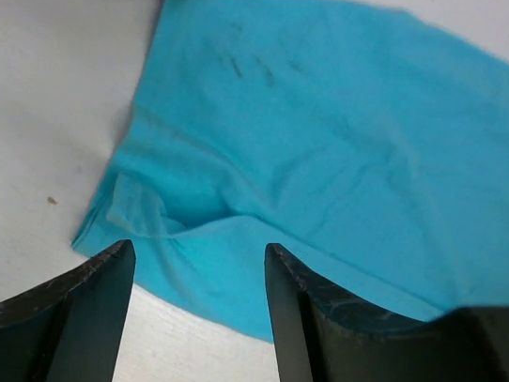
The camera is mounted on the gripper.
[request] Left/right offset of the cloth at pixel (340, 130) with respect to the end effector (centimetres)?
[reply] About 10.9 centimetres to the right.
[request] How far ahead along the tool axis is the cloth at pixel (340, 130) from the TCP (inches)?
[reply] Approximately 6.2 inches.
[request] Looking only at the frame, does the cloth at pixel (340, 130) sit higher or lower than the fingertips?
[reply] In the frame, the cloth at pixel (340, 130) appears higher than the fingertips.
